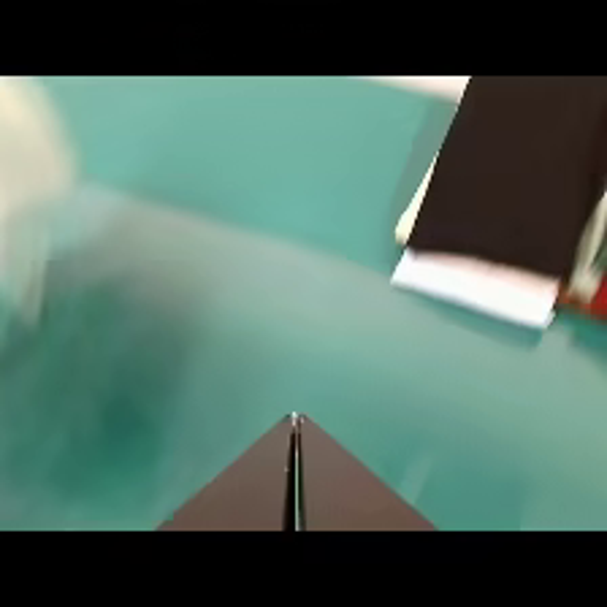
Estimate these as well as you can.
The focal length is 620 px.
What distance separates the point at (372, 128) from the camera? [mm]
The depth is 866 mm.
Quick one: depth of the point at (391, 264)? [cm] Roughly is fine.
That's 75 cm.
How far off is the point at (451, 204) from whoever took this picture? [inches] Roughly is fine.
Around 29 in.
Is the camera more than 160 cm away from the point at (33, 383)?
no
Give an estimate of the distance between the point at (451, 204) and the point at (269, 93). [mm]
Close to 353 mm.
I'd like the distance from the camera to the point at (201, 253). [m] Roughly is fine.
0.77 m.
